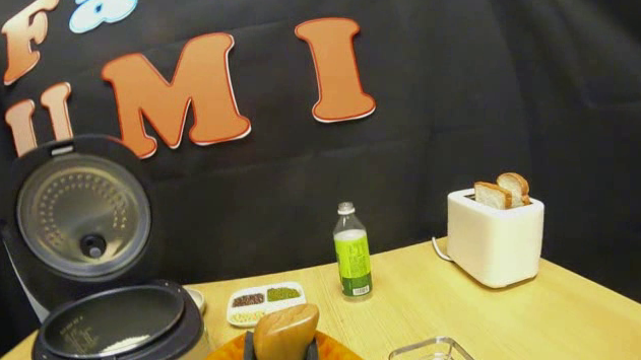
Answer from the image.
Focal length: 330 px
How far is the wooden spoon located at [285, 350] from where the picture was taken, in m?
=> 0.115m
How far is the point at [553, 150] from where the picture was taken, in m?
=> 0.766m
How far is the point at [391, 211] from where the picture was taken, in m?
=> 0.864m
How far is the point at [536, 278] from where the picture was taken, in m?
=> 0.503m
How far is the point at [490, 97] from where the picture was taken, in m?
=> 0.858m
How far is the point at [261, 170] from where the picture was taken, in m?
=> 0.792m
